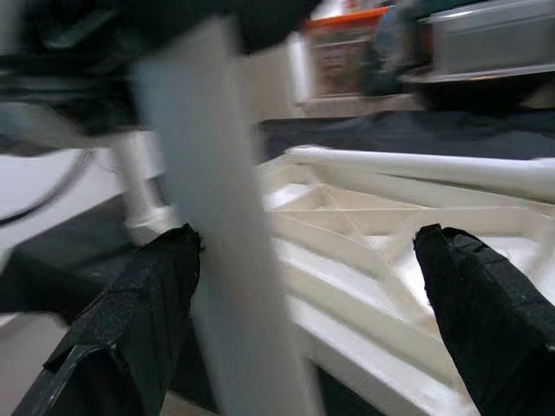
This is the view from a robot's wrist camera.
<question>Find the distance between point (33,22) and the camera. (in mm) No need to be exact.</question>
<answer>about 89 mm</answer>
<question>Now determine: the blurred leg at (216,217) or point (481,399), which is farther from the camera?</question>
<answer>the blurred leg at (216,217)</answer>
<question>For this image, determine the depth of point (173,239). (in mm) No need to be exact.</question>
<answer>about 91 mm</answer>
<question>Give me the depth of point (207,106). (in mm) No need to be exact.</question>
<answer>about 94 mm</answer>
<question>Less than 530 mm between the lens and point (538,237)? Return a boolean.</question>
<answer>true</answer>
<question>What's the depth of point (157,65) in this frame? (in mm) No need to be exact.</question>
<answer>about 88 mm</answer>
